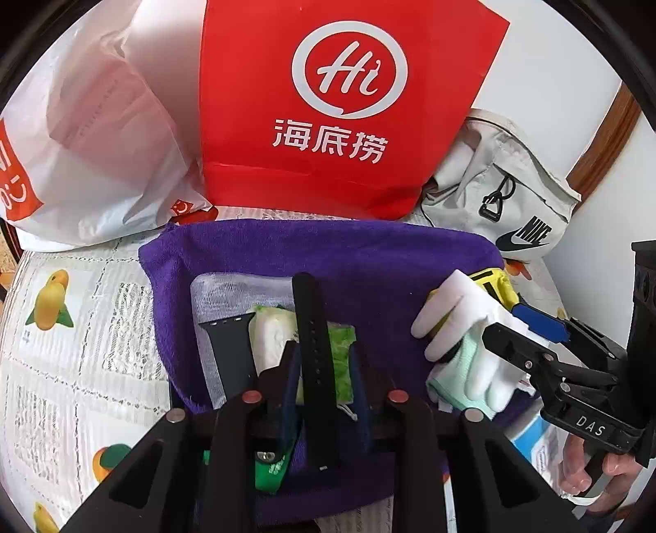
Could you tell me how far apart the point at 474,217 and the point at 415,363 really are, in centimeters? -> 19.5 cm
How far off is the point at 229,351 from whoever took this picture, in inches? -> 4.6 in
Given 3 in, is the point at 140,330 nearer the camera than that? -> no
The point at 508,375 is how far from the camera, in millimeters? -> 143 mm
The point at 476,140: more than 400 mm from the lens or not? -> no
